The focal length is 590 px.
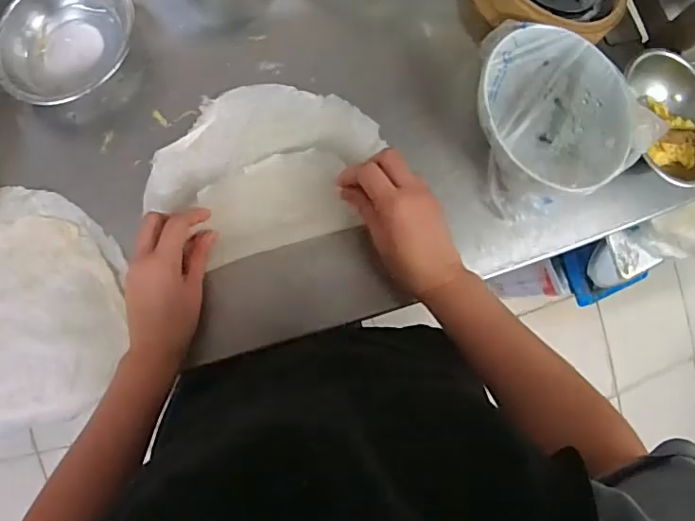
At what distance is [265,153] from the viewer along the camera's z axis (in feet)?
1.802

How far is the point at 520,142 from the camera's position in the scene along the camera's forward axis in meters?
0.522

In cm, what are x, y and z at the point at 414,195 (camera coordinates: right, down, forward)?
(5.6, -5.3, 48.1)

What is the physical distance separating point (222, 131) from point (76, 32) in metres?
0.194

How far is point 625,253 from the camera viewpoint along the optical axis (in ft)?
2.716

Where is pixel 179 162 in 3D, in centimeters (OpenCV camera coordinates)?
(-16.0, -9.5, 53.9)

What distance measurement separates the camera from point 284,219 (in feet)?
1.737

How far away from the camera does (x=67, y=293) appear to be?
51.4 centimetres

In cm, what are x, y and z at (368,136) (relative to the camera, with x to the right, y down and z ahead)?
(2.2, -11.8, 55.3)

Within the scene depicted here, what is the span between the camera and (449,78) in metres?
0.639

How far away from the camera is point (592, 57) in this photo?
53.6 centimetres

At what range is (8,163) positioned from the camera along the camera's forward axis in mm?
547

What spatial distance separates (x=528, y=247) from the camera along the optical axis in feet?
1.907

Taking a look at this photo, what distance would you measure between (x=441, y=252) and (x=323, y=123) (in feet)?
0.571
